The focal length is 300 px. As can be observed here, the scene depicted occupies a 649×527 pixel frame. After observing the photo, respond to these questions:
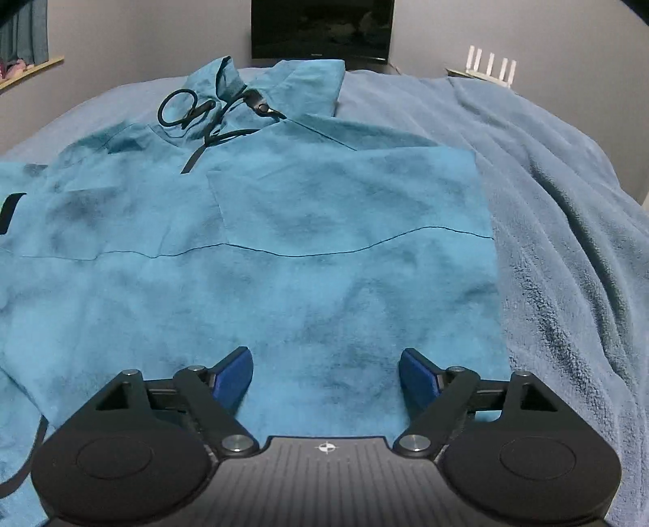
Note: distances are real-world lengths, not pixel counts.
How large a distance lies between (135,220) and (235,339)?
0.153 metres

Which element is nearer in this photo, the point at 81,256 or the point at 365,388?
the point at 365,388

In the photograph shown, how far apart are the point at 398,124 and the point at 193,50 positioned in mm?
2079

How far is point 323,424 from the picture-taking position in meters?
0.126

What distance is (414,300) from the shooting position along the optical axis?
0.169 metres

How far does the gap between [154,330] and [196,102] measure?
0.355 metres

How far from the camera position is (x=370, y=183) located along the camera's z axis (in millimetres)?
234

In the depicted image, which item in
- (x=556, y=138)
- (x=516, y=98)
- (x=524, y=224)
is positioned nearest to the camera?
(x=524, y=224)

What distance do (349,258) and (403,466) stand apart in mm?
152

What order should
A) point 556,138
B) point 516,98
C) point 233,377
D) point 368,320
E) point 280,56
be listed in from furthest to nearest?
point 280,56, point 516,98, point 556,138, point 368,320, point 233,377

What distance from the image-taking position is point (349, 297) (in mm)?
173

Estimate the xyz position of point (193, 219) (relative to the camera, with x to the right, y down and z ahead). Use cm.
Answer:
(-9.8, -5.1, 21.5)

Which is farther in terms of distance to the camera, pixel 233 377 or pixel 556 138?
pixel 556 138

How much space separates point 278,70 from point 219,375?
47.2 centimetres

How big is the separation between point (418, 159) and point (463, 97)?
51.4 centimetres

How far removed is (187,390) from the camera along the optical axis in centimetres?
8.0

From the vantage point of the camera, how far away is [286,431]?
12.1cm

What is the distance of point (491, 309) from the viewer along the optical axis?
0.524 ft

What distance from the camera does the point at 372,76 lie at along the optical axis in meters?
0.622

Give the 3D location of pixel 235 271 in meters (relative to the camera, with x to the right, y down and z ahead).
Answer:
(-0.053, -0.009, 0.185)

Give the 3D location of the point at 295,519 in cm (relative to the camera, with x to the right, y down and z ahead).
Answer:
(-0.4, 3.7, 3.8)

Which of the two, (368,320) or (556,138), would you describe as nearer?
(368,320)

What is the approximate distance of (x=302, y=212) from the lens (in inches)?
8.65
